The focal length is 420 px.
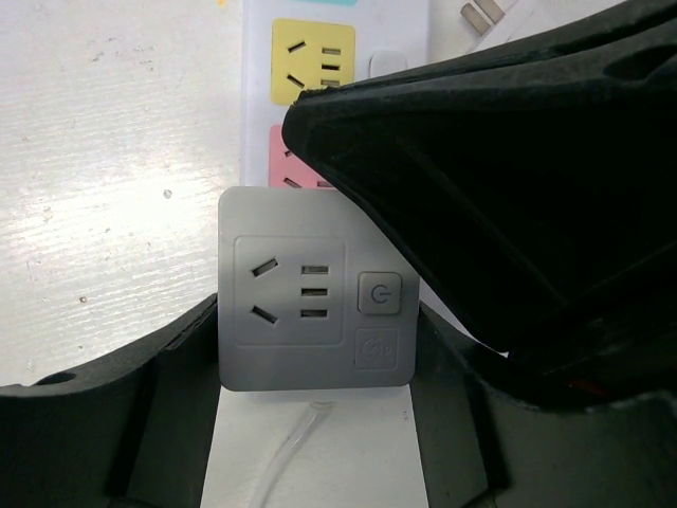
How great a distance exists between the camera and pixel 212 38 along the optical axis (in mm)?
189

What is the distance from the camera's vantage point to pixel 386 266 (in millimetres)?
122

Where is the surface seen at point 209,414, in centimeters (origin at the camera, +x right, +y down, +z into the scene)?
(-3.7, 4.6, 12.0)

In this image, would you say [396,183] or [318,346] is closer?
[396,183]

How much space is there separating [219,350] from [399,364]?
0.174 feet

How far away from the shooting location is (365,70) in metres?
0.171

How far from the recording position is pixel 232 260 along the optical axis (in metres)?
0.116

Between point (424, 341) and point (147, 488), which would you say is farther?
point (424, 341)

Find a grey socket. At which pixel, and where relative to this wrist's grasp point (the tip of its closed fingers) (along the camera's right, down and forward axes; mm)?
(313, 303), offset (-1, -4, -30)

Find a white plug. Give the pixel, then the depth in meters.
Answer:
(512, 23), 0.178 meters

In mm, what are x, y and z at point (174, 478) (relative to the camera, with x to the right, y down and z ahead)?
(-38, 51, 95)

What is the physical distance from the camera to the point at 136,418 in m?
0.078

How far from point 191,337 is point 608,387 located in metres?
0.094

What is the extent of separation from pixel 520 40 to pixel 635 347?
64mm

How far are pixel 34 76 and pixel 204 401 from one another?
0.546 ft

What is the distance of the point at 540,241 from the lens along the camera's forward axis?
0.278 feet

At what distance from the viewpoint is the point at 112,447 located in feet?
0.228

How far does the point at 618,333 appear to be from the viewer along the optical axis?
2.92 inches

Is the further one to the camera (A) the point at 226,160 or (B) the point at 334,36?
(A) the point at 226,160
